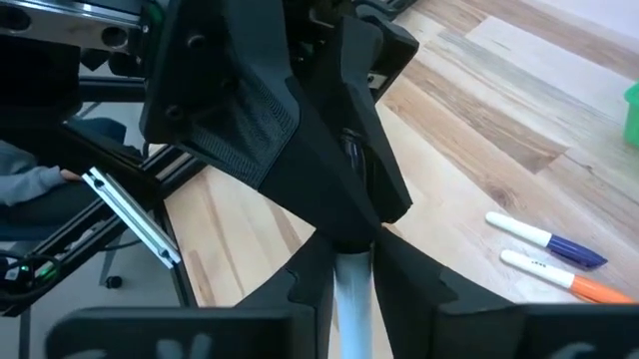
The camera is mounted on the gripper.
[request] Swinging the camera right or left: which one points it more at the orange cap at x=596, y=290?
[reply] right
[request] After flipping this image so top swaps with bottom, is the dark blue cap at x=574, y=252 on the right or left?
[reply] right
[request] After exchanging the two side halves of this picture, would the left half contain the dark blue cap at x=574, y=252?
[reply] yes
